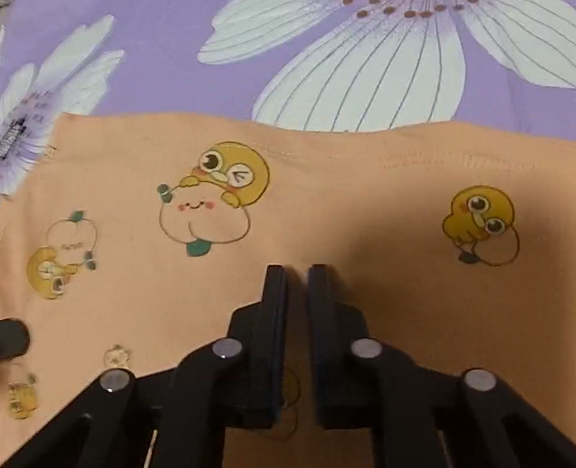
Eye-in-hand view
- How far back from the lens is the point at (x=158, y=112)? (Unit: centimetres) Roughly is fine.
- I'd estimate 18 cm.
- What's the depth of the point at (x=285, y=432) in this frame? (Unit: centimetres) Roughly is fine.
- I'd estimate 10 cm.
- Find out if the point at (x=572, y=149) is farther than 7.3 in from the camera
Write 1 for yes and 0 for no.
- 0
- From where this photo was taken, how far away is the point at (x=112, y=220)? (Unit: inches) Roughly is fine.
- Its depth is about 6 in.
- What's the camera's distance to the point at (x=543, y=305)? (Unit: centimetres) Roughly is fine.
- About 9 cm from the camera.
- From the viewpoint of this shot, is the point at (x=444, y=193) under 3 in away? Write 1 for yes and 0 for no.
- 0
